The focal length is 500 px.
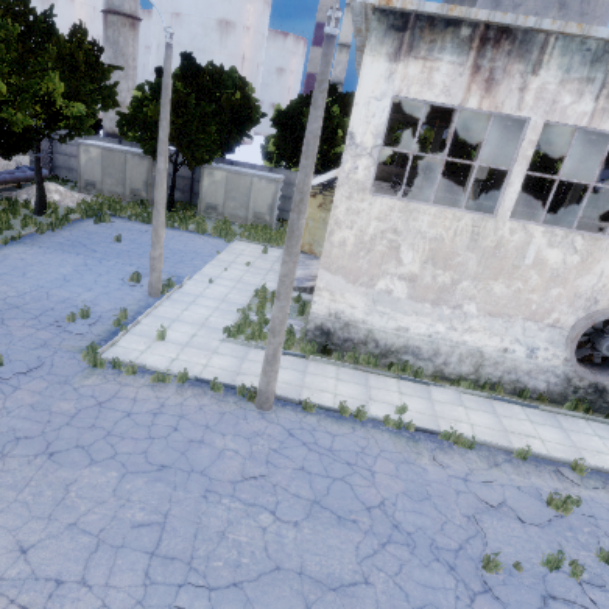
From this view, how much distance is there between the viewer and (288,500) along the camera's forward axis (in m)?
9.93

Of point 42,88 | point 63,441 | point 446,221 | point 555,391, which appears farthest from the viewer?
point 42,88

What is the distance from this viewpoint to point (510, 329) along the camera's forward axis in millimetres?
16495

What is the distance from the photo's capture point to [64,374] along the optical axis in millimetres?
12825

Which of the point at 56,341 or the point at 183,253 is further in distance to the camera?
the point at 183,253

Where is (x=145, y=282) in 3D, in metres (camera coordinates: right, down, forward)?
(-6.79, -0.84, 20.92)

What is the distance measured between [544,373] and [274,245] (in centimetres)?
1814

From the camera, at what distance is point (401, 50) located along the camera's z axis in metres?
14.5

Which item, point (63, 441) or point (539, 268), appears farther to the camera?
point (539, 268)

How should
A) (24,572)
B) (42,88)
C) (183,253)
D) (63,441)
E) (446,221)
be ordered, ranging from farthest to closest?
(183,253), (42,88), (446,221), (63,441), (24,572)

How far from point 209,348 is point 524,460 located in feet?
31.9

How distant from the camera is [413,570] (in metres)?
8.84

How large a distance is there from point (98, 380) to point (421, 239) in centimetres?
1033

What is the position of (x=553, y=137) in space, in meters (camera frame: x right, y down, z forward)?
(12.96, -8.49, 29.02)

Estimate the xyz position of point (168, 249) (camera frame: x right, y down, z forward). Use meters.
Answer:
(-7.23, -2.74, 26.37)

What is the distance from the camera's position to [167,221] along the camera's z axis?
31.5 meters

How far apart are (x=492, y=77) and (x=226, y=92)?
2777cm

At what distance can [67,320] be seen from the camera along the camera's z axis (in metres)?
15.8

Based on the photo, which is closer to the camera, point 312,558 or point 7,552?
point 7,552

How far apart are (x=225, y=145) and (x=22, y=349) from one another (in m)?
24.2

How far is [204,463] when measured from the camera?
10514mm

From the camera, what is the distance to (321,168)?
3855 centimetres

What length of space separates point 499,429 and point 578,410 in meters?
3.89
